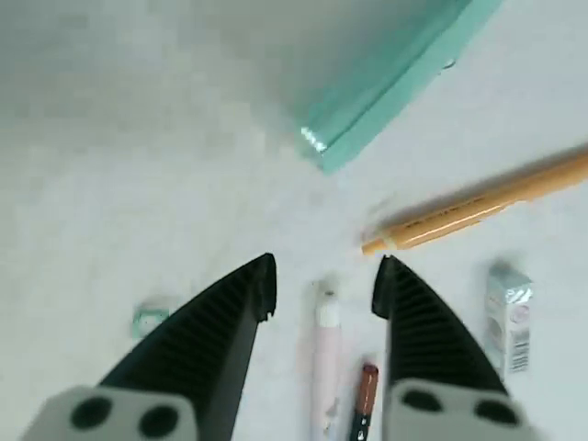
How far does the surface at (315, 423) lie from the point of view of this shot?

Around 227 mm.

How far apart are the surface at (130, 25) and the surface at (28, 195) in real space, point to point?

It comes to 76 mm.

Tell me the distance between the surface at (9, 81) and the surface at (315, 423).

They're about 211 mm apart.

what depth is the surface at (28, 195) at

The depth is 161 mm.

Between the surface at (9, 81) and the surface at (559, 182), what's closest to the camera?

I'd say the surface at (9, 81).

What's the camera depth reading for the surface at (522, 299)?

I'd estimate 216 mm.

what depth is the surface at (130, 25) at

Its depth is about 151 mm.

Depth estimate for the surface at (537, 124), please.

I'd say 194 mm.

